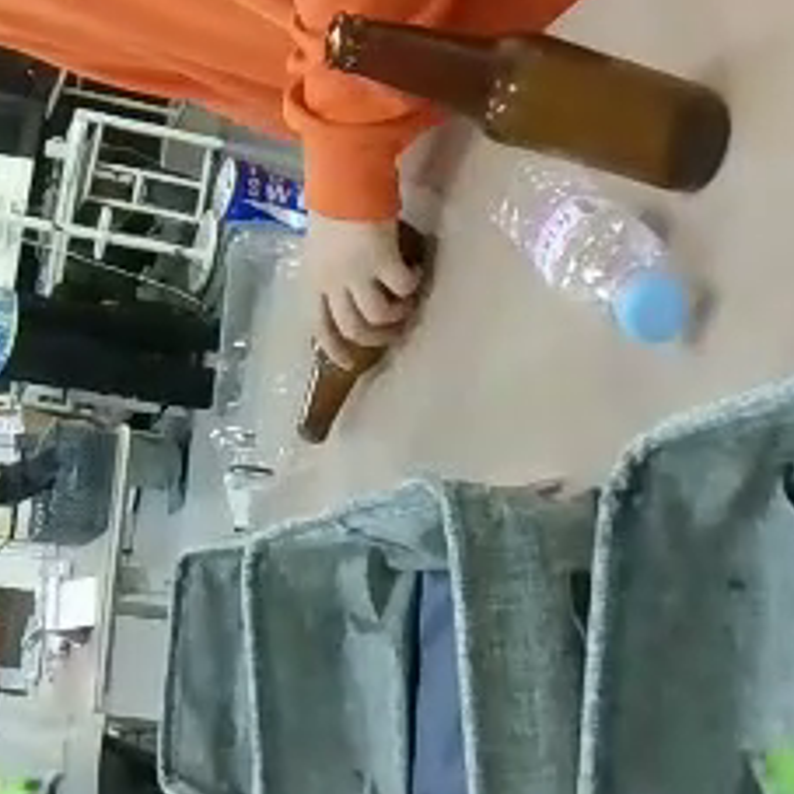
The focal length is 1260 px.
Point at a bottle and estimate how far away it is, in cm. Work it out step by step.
Position in the image: (564, 99)
Edge pixels: (334, 28), (724, 152)
Apparent size = √((724 − 334)² + (152 − 28)²) = 409 px
Physical size ≈ 19.1 cm
Depth = focal length × physical size / apparent size = 1260 × 19.1 / 409 = 58.8 cm
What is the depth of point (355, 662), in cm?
81.7
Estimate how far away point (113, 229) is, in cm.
525.3
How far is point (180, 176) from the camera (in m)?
5.368
